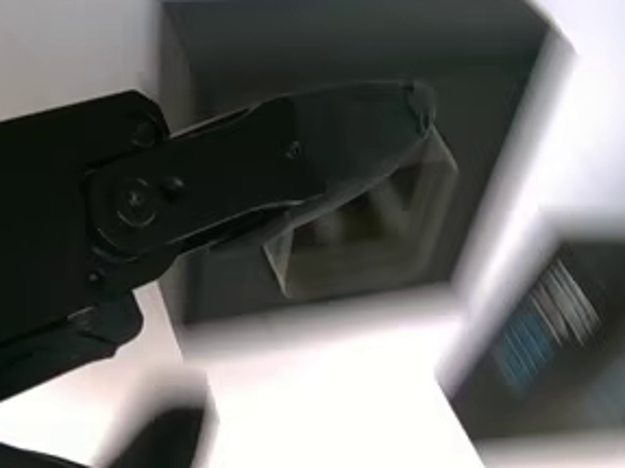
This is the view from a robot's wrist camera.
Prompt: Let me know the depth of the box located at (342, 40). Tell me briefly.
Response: Estimated at 18.6 cm.

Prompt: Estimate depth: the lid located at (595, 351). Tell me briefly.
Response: 28.5 cm or so.

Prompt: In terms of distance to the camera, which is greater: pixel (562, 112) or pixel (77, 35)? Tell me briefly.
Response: I'd go with pixel (562, 112).

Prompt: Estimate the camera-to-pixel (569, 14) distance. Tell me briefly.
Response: It's 24.3 cm away.

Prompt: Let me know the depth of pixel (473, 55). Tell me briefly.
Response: 19.3 cm or so.

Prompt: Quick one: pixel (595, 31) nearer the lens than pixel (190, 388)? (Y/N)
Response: Y

